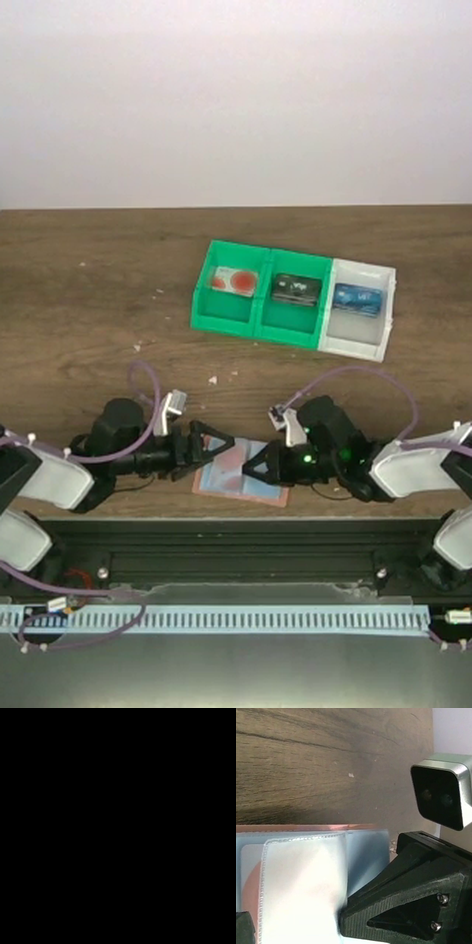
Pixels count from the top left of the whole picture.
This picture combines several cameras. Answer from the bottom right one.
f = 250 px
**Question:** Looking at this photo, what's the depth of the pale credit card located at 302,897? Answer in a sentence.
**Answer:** The distance from the camera to the pale credit card located at 302,897 is 11.5 cm.

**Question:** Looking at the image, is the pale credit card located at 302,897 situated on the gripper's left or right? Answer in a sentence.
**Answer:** To line up with the pale credit card located at 302,897, the gripper must shift left.

